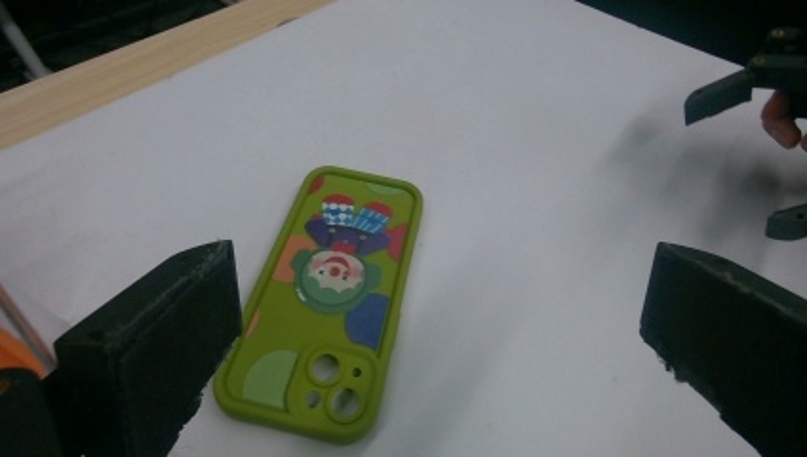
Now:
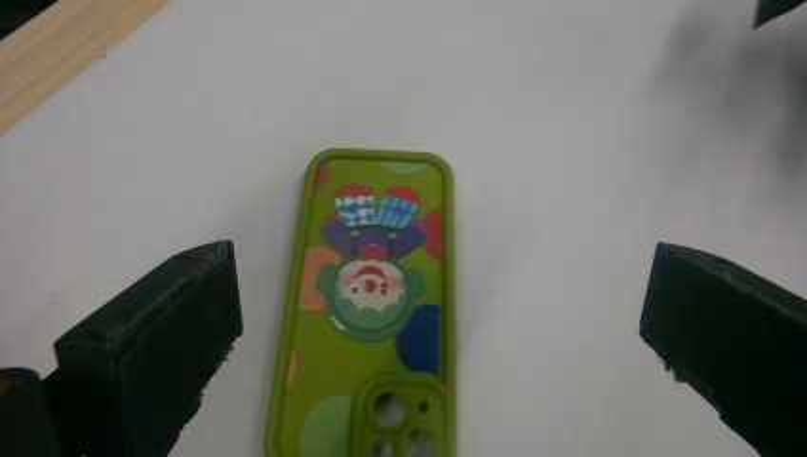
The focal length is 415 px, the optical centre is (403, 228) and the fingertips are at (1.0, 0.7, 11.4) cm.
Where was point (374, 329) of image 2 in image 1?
[329, 304]
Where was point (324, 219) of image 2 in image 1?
[310, 216]
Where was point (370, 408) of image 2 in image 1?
[310, 364]
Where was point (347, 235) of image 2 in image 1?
[326, 230]
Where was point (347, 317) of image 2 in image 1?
[309, 291]
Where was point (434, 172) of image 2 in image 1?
[408, 196]
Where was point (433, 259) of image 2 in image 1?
[391, 261]
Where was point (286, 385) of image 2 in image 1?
[245, 334]
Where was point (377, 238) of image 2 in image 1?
[350, 237]
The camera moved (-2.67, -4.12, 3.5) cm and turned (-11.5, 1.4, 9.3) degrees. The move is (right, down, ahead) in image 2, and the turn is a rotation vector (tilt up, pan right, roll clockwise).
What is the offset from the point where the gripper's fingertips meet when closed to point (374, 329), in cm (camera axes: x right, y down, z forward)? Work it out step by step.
Same point in image 1: (329, 304)
Lens distortion: small
Without the rotation = (329, 304) rotated by (11.5, -1.4, -9.3) degrees = (326, 232)
Shift in y = 232 - 329 = -97 px
Pixels from centre = 232 - 228 = 4 px
Depth = (focal length · move down - pixels from centre · move ahead) / shift = (415 · (-4.12) - 4 · 3.5) / (-97) = (-1709.8 - 14) / (-97) = -1723.8 / (-97) = 17.8 cm
Right of the camera = (x - centre x) · depth / focal length = (374 - 403) · 17.8 / 415 = -1.2 cm
Down from the camera = (y - centre y) · depth / focal length = (329 - 228) · 17.8 / 415 = 4.3 cm
From the fingertips = (right, down, depth) - fingertips = (-1.2, 4.3, 17.8) - (1.0, 0.7, 11.4) = (-2.2, 3.6, 6.4) cm
Is that point where the fingertips would close? no
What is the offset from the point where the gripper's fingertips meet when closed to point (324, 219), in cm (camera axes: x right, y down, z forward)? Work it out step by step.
Same point in image 1: (310, 216)
Lens distortion: small
Without the rotation = (310, 216) rotated by (11.5, -1.4, -9.3) degrees = (289, 148)
Shift in y = 148 - 219 = -71 px
Pixels from centre = 148 - 228 = -80 px
Depth = (focal length · move down - pixels from centre · move ahead) / shift = (415 · (-4.12) - (-80) · 3.5) / (-71) = (-1709.8 - (-280)) / (-71) = -1429.8 / (-71) = 20.1 cm
Right of the camera = (x - centre x) · depth / focal length = (324 - 403) · 20.1 / 415 = -3.8 cm
Down from the camera = (y - centre y) · depth / focal length = (219 - 228) · 20.1 / 415 = -0.4 cm
From the fingertips = (right, down, depth) - fingertips = (-3.8, -0.4, 20.1) - (1.0, 0.7, 11.4) = (-4.8, -1.1, 8.7) cm
Is that point where the fingertips would close? no
